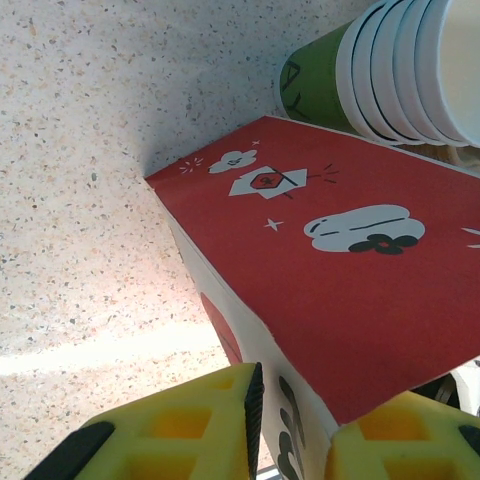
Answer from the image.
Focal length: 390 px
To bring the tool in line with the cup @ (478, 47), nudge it right.
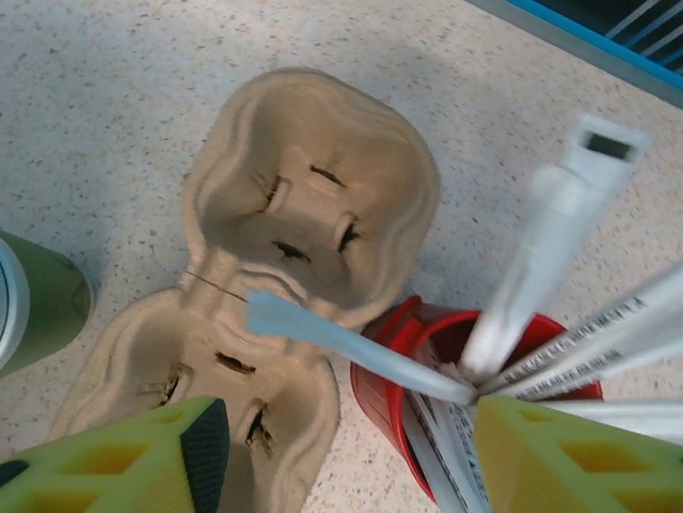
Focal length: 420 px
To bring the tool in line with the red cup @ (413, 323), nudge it right.
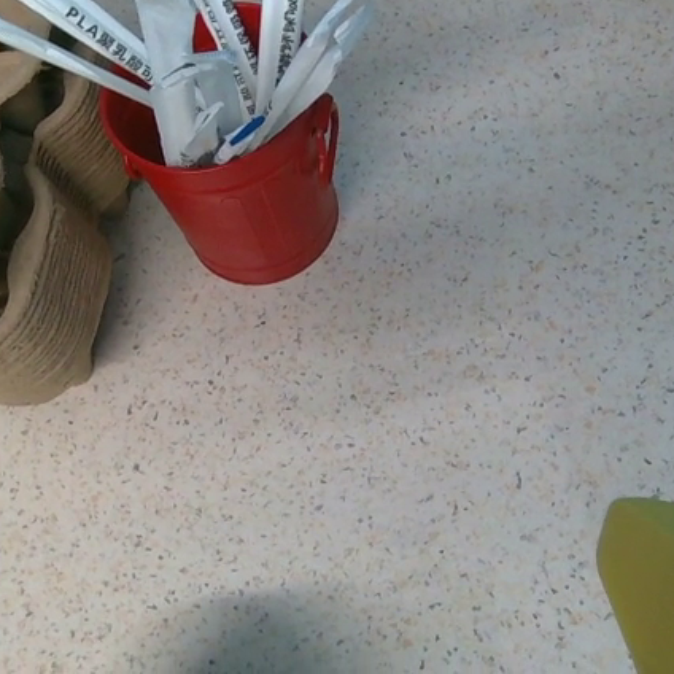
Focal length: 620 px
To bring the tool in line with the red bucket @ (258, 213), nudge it left.
